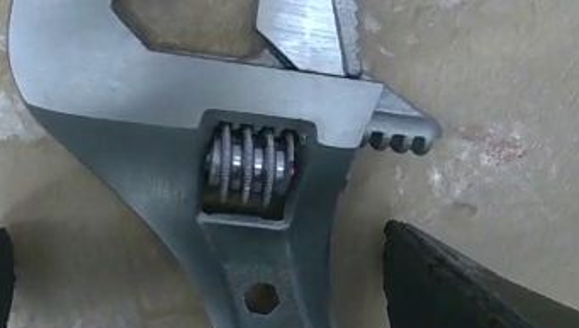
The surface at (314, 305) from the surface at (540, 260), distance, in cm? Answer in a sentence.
That's roughly 5.1 cm.
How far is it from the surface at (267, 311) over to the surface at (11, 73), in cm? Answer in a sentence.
It's about 6.8 cm.
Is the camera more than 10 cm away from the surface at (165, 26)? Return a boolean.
true
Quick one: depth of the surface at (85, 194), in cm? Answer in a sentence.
It's about 14.7 cm away.
